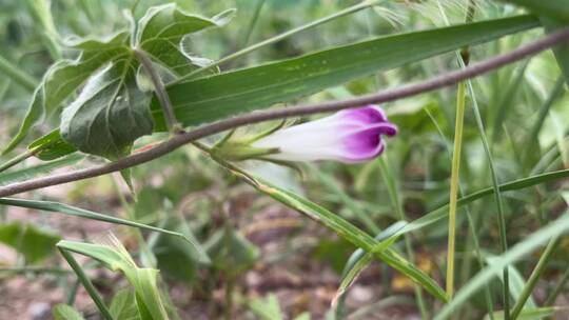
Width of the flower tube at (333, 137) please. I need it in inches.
0.4 in
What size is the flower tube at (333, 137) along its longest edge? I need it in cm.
3.3 cm
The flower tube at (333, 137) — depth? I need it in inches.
8.7 in
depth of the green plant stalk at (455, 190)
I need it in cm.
24.6 cm
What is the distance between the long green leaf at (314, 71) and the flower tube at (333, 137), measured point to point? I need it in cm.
1.9 cm
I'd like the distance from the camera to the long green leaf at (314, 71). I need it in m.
0.208 m
